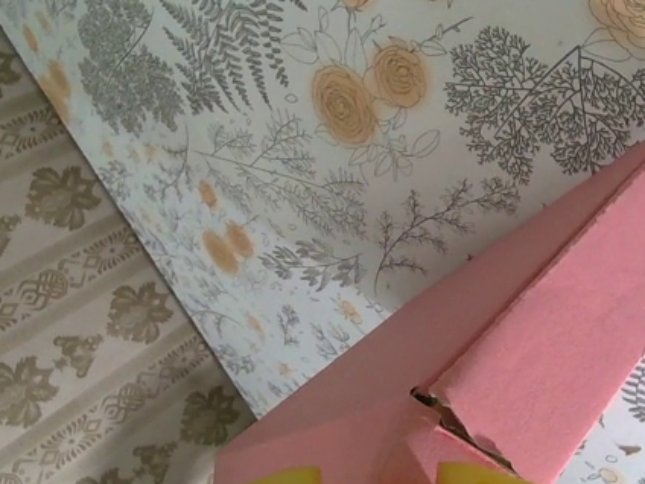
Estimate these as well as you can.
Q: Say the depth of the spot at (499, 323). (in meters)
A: 0.113
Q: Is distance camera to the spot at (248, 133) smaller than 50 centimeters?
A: Yes.
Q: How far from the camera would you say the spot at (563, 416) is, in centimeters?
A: 11.3
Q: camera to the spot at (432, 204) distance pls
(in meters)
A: 0.274
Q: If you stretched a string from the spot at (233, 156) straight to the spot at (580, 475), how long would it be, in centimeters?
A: 27.2
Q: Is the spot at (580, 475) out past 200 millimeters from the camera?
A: Yes.
